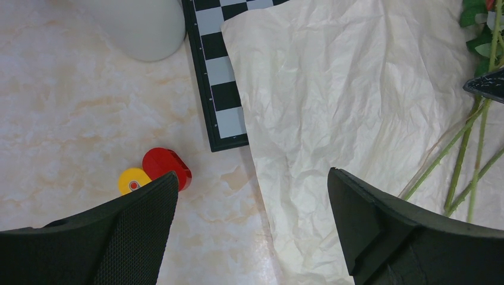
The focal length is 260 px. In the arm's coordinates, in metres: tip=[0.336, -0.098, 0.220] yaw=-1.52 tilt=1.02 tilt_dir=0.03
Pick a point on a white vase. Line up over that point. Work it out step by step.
White vase: pixel (142, 23)
Where the gripper would land: (251, 179)
Gap right in the image: about -0.121 m
Gap up in the image: about 0.166 m
Image right, in the arm's axes = (cos(yaw), sin(yaw)) = (cos(-1.52), sin(-1.52)) = (0.051, -0.999)
Image up, in the arm's axes = (-sin(yaw), cos(yaw)) = (0.999, 0.051)
Move = gap right * image right + gap up * image up = -0.121 * (0.051, -0.999) + 0.166 * (0.999, 0.051) = (0.160, 0.129) m
New position = tip + move = (0.336, -0.098) + (0.160, 0.129) = (0.496, 0.031) m
Distance to move = sqrt(0.160^2 + 0.129^2) = 0.206 m
Lined up before the move (within 0.02 m)? 0.206 >= 0.02, so no
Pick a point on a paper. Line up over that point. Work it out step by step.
Paper: pixel (354, 67)
Where the gripper would land: (251, 179)
Gap right in the image: about 0.128 m
Gap up in the image: about 0.138 m
Image right, in the arm's axes = (cos(yaw), sin(yaw)) = (cos(-1.52), sin(-1.52)) = (0.051, -0.999)
Image up, in the arm's axes = (-sin(yaw), cos(yaw)) = (0.999, 0.051)
Move = gap right * image right + gap up * image up = 0.128 * (0.051, -0.999) + 0.138 * (0.999, 0.051) = (0.144, -0.121) m
New position = tip + move = (0.336, -0.098) + (0.144, -0.121) = (0.480, -0.219) m
Distance to move = sqrt(0.144^2 + (-0.121)^2) = 0.188 m
Lined up before the move (within 0.02 m)? 0.188 >= 0.02, so no
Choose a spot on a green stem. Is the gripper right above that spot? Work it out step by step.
Green stem: pixel (473, 118)
Where the gripper would land: (251, 179)
Gap right in the image: about 0.307 m
Gap up in the image: about 0.084 m
Image right, in the arm's axes = (cos(yaw), sin(yaw)) = (cos(-1.52), sin(-1.52)) = (0.051, -0.999)
Image up, in the arm's axes = (-sin(yaw), cos(yaw)) = (0.999, 0.051)
Move = gap right * image right + gap up * image up = 0.307 * (0.051, -0.999) + 0.084 * (0.999, 0.051) = (0.100, -0.302) m
New position = tip + move = (0.336, -0.098) + (0.100, -0.302) = (0.436, -0.400) m
Distance to move = sqrt(0.100^2 + (-0.302)^2) = 0.318 m
Lined up (within 0.02 m)? 0.318 >= 0.02, so no
